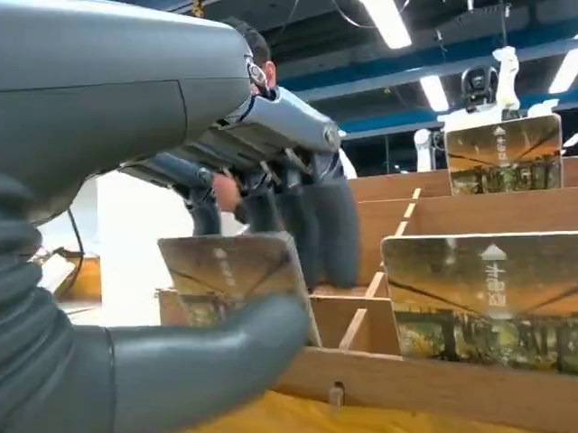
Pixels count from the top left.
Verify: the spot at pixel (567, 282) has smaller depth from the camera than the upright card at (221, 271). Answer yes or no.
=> Yes.
